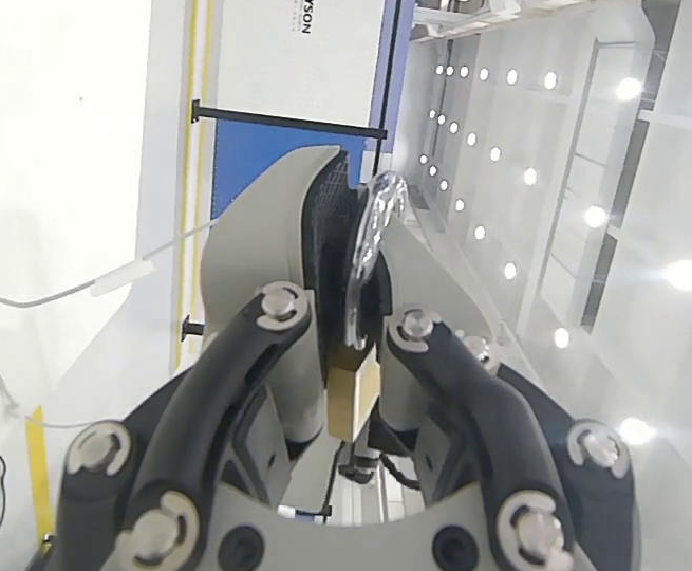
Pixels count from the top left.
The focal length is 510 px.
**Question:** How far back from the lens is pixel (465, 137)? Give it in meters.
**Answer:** 11.093 m from the camera.

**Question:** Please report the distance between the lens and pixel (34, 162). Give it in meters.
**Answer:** Maybe 0.383 m.

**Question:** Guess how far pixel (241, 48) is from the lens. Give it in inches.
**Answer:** 110.9 in or so.

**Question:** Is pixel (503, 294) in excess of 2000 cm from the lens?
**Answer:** No

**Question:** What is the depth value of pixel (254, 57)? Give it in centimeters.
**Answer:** 283.8 cm, roughly.

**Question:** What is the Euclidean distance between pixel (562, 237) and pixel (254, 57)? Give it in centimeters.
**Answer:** Straight line: 803.3 cm.

